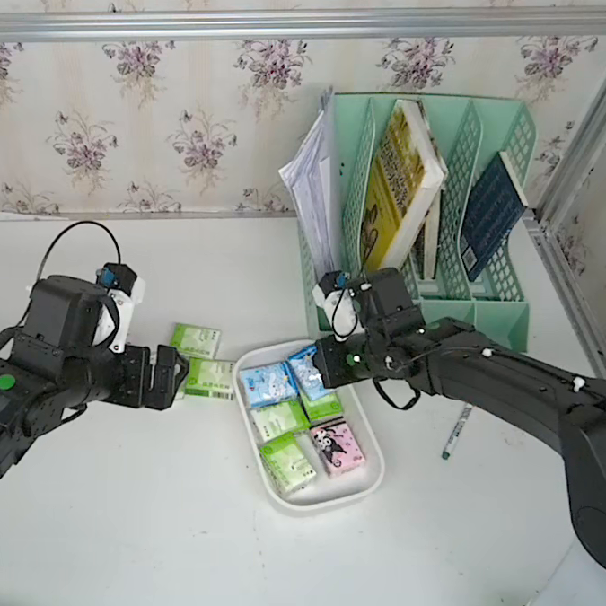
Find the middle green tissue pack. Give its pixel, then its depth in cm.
(279, 418), 93.2 cm
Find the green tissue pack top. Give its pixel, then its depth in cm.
(189, 341), 102.5 cm
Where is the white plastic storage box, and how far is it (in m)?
(314, 441), 0.920 m
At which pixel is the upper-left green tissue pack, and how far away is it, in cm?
(329, 406), 94.3 cm
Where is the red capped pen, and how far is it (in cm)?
(450, 442), 93.6 cm
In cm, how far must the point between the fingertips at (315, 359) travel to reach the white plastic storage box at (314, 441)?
11.5
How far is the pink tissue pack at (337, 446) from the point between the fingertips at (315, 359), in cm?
12.5
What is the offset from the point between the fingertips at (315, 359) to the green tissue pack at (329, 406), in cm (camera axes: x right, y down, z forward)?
1.9, 6.6, -0.5
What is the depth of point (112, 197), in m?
1.232
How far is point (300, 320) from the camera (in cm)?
109.1
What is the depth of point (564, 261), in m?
1.229
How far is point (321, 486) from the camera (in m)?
0.897
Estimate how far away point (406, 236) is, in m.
0.993
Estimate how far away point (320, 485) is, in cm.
89.8
